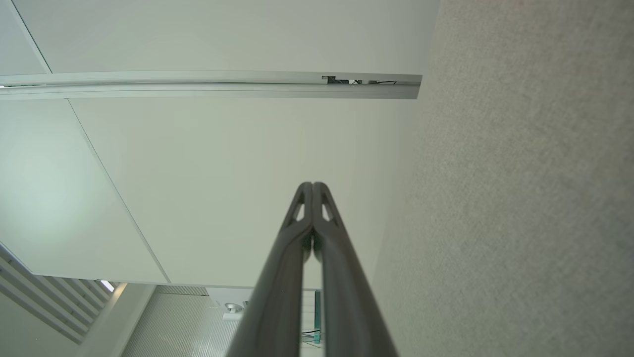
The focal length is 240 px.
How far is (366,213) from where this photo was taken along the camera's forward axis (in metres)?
0.92

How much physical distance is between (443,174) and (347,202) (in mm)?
640

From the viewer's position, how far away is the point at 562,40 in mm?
130

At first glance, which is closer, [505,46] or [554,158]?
[554,158]

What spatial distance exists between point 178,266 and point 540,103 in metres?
1.40

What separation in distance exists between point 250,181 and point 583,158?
2.665 feet

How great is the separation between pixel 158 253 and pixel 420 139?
4.068 ft

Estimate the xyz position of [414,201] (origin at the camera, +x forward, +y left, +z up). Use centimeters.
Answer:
(33.8, -13.7, -3.8)

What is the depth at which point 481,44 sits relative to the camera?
0.661 feet

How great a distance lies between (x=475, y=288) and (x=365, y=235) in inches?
32.31

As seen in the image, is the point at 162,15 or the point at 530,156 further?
the point at 162,15

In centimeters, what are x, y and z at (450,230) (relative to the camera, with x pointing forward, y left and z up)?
(24.1, -13.4, -5.6)

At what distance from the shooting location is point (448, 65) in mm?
262

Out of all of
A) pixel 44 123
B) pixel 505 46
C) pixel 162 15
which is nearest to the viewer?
pixel 505 46

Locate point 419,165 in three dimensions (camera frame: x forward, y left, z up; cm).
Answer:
(32.5, -13.9, 1.2)

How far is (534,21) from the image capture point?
148mm

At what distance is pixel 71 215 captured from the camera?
38.64 inches

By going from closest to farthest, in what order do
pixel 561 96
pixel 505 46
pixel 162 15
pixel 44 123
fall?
pixel 561 96 < pixel 505 46 < pixel 162 15 < pixel 44 123

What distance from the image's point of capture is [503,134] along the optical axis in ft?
0.57

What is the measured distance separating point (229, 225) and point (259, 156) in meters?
0.38

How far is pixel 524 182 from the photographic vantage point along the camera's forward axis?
155mm

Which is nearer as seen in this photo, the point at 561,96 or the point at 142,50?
the point at 561,96

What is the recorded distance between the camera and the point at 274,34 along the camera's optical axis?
0.58m
